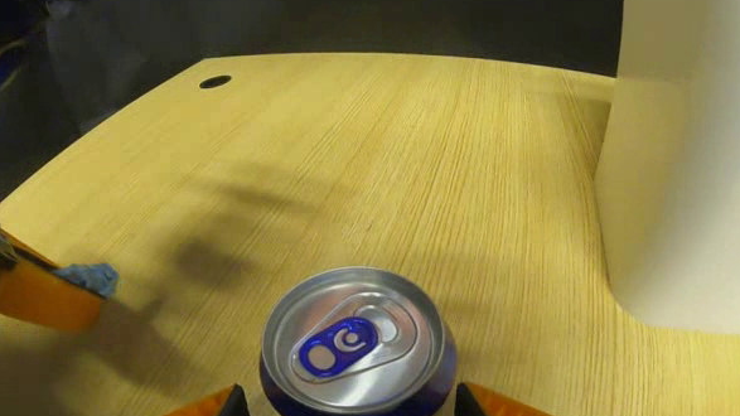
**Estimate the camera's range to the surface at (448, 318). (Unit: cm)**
23.3 centimetres

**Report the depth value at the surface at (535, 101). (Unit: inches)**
17.4 inches

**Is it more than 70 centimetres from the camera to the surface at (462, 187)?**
no

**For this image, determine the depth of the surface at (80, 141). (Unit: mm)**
501 millimetres

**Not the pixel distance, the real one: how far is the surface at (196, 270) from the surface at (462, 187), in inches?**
8.9 inches

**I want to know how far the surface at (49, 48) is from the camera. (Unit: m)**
0.519 metres

